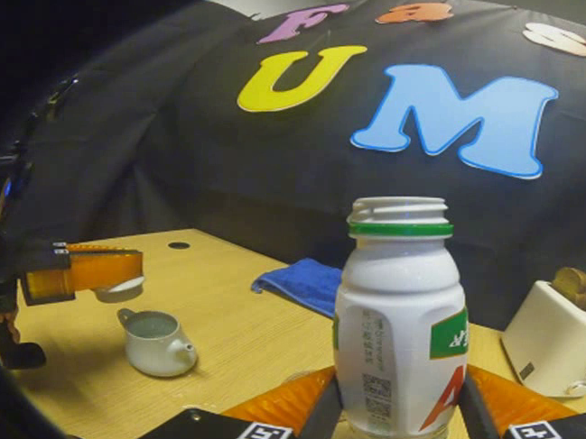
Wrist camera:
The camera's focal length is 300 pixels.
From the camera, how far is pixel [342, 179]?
approx. 22.8 in
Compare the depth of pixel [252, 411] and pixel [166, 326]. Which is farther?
pixel [166, 326]
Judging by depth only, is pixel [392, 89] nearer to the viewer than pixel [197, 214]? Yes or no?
yes
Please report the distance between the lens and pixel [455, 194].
approx. 17.9 in
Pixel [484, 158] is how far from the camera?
approx. 16.6 in
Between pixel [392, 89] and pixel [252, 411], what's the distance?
approx. 23.7 in
